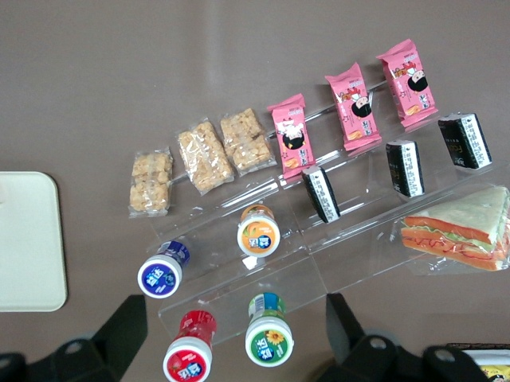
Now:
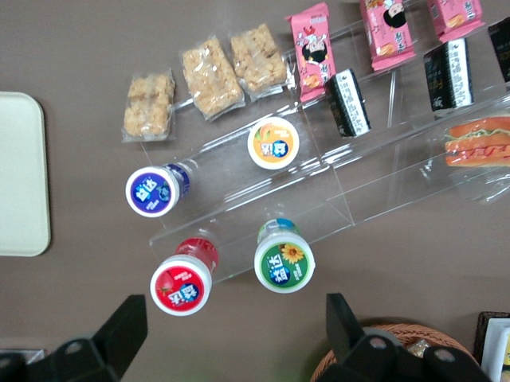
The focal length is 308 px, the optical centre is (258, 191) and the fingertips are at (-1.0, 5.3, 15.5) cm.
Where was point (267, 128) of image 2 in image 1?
[253, 226]
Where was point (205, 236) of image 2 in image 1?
[205, 307]
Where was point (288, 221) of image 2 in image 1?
[273, 295]
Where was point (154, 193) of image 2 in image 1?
[162, 280]
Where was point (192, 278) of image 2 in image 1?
[196, 358]
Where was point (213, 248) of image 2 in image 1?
[212, 318]
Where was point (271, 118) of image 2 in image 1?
[256, 216]
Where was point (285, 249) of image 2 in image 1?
[269, 334]
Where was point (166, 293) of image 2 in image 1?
[175, 370]
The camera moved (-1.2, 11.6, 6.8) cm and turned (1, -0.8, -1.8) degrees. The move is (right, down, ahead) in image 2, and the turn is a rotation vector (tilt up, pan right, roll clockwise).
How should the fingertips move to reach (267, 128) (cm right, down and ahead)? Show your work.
Match in image 1: (253, 226)
Lens distortion: small
Without the rotation = (253, 226) rotated by (-1, 0.8, 1.8) degrees = (256, 231)
Disparity in y = 231 - 128 = 103 px
Pixels from centre = 231 - 191 = 40 px
Depth = (focal length * move down - pixels from centre * move ahead) / disparity = (308 * 11.6 - 40 * 6.8) / 103 = (3572.8 - 272) / 103 = 3300.8 / 103 = 32.0 cm
Right of the camera = (x - centre x) * depth / focal length = (267 - 258) * 32.0 / 308 = 0.9 cm
Down from the camera = (y - centre y) * depth / focal length = (128 - 191) * 32.0 / 308 = -6.5 cm
Offset = (right, down, depth) - fingertips = (0.9, -6.5, 32.0) - (-1.0, 5.3, 15.5) = (1.9, -11.8, 16.5) cm
Would closing now pinch that exact spot? no
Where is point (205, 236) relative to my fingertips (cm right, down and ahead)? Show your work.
Match in image 1: (205, 307)
Lens distortion: small
Without the rotation = (205, 307) rotated by (-1, 0.8, 1.8) degrees = (205, 311)
Disparity in y = 311 - 236 = 75 px
Pixels from centre = 311 - 191 = 120 px
Depth = (focal length * move down - pixels from centre * move ahead) / disparity = (308 * 11.6 - 120 * 6.8) / 75 = (3572.8 - 816) / 75 = 2756.8 / 75 = 36.8 cm
Right of the camera = (x - centre x) * depth / focal length = (205 - 258) * 36.8 / 308 = -6.3 cm
Down from the camera = (y - centre y) * depth / focal length = (236 - 191) * 36.8 / 308 = 5.4 cm
Offset = (right, down, depth) - fingertips = (-6.3, 5.4, 36.8) - (-1.0, 5.3, 15.5) = (-5.3, 0.1, 21.3) cm
Would closing now pinch that exact spot? no
